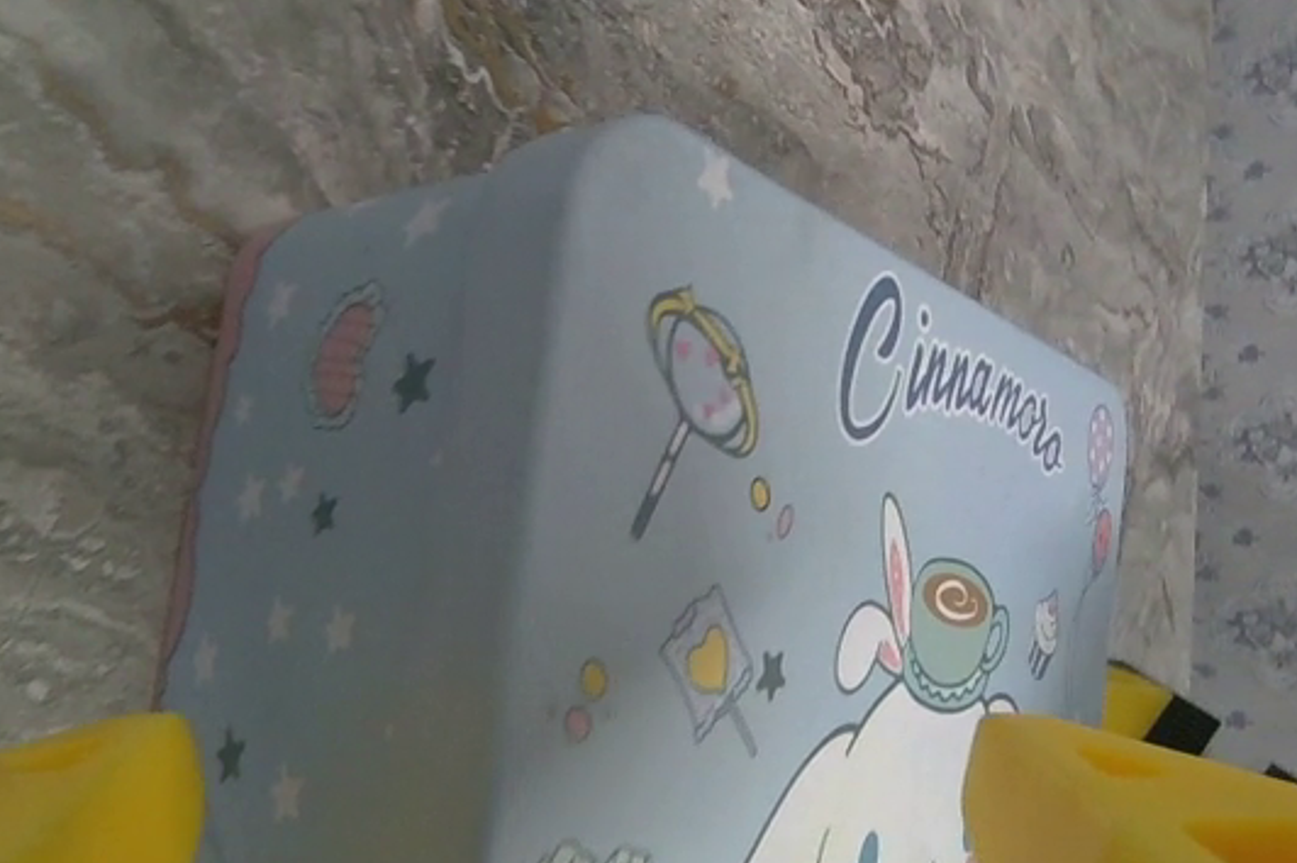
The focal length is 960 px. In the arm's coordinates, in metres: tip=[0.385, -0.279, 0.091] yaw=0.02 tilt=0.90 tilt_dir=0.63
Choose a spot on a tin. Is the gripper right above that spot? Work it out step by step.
Tin: at (752, 554)
Where the gripper would land: (581, 768)
Gap right in the image ≈ 0.022 m
Gap up in the image ≈ 0.020 m
Image right, in the arm's axes = (cos(yaw), sin(yaw)) = (cos(0.02), sin(0.02)) = (1.000, 0.020)
Image up, in the arm's axes = (-sin(yaw), cos(yaw)) = (-0.020, 1.000)
Move = gap right × image right + gap up × image up = 0.022 × (1.000, 0.020) + 0.020 × (-0.020, 1.000) = (0.022, 0.020) m
Target = tip + move = (0.385, -0.279) + (0.022, 0.020) = (0.407, -0.259) m
Length of the move = √(0.022² + 0.020²) = 0.030 m
Lined up (within 0.02 m)? 0.030 ≥ 0.02, so no
